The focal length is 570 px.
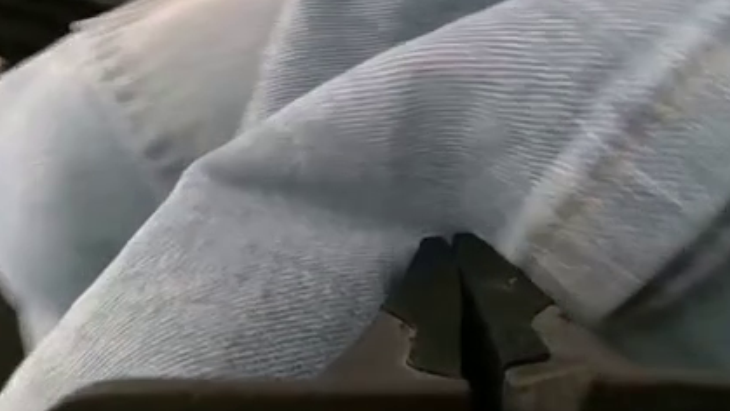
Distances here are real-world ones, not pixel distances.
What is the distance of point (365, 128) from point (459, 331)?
53 mm

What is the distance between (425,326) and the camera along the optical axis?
0.070m

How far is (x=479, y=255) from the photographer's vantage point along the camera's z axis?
0.307 feet

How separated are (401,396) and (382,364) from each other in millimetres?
26

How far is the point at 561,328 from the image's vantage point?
0.069 m

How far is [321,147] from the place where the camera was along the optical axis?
0.373ft

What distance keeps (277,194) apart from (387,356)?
60mm

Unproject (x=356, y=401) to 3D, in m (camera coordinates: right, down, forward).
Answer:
(0.000, 0.012, 0.035)

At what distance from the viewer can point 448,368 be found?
6.2cm

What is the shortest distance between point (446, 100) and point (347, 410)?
0.278 feet

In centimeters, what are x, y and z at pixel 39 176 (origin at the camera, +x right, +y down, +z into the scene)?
(-7.4, -0.7, 12.9)

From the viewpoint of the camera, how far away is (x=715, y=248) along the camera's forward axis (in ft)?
0.337

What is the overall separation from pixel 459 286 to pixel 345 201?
40 mm

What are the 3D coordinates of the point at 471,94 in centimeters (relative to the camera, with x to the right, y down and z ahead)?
(2.1, -2.2, 11.0)

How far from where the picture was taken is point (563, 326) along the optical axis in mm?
70

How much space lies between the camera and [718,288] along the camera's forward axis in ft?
0.346

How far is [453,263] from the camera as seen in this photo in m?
0.090
